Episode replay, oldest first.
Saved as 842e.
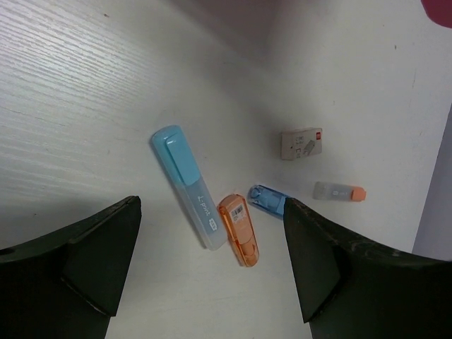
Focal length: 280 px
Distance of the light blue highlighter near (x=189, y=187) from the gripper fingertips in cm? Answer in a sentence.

The light blue highlighter near (x=189, y=187) is located 7.1 cm from the end effector's fingertips.

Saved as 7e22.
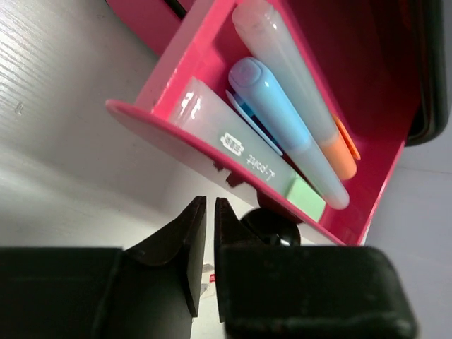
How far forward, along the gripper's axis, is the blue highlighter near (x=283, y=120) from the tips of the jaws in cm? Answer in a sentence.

The axial distance from the jaws to the blue highlighter near (x=283, y=120) is 1.5 cm.

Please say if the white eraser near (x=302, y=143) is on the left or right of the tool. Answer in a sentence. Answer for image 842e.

To reach the white eraser near (x=302, y=143), the hand has to go right.

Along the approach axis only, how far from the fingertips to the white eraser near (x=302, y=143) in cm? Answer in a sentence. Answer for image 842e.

Ignoring sideways offset, the white eraser near (x=302, y=143) is ahead of the fingertips along the gripper's axis by 13.0 cm.

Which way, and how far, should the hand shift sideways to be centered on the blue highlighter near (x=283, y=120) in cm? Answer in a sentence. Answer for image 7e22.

The off-center distance of the blue highlighter near (x=283, y=120) from the gripper centerline is 3.3 cm right.

